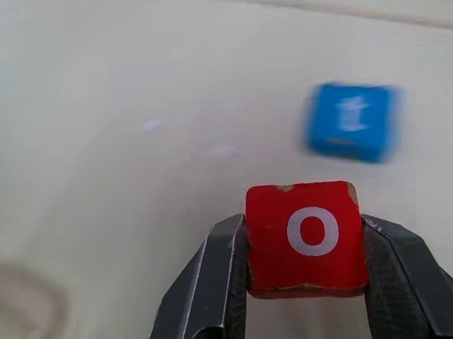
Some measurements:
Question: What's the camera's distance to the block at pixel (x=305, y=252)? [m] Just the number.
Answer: 0.092

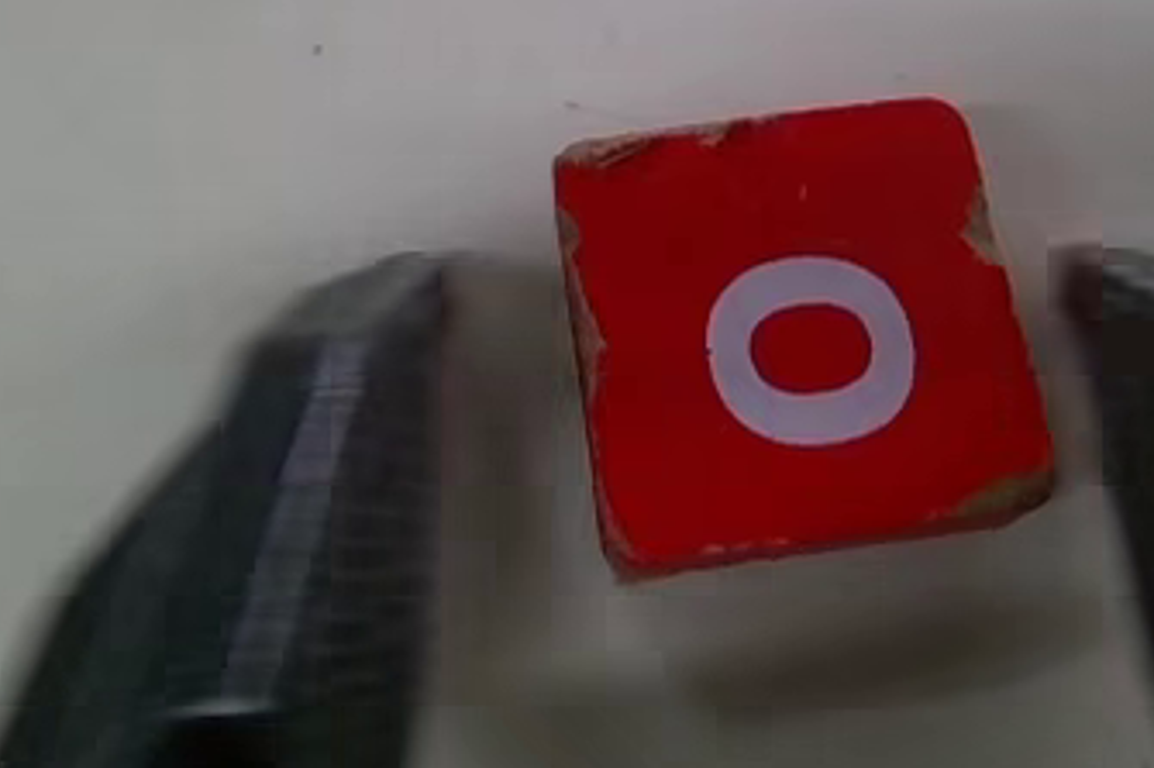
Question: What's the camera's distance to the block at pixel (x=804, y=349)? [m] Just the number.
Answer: 0.092

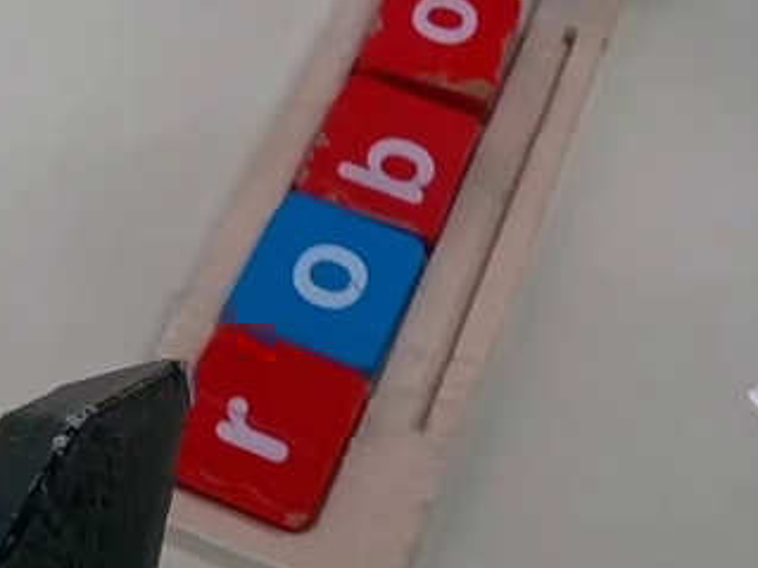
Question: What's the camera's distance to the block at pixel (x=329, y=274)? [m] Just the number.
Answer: 0.181

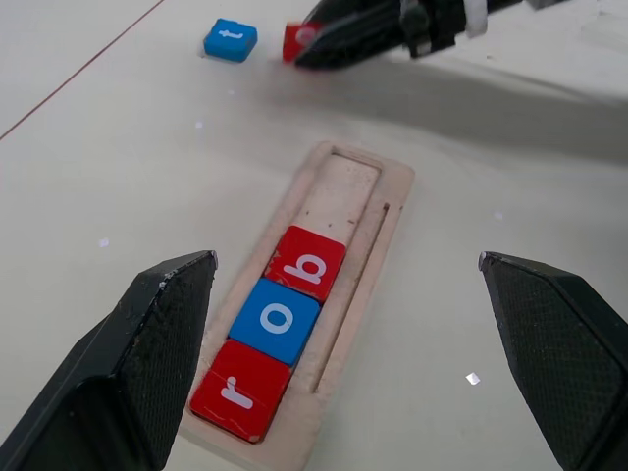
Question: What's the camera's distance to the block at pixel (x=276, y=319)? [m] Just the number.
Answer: 0.167

